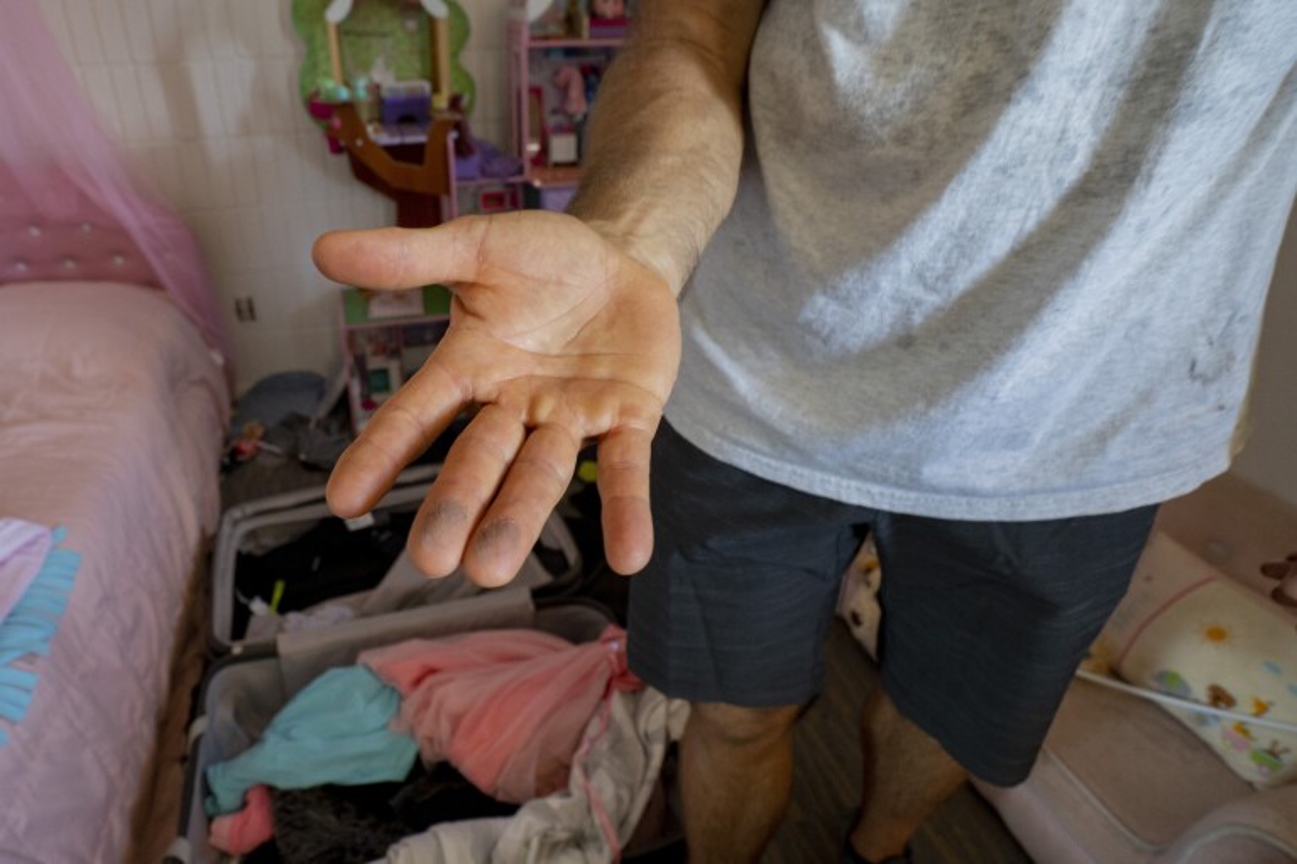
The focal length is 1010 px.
Query: Tell me: the navy blue shorts at (932, 601) or the pink garment at (503, 700), which is nearer the camera?
Result: the navy blue shorts
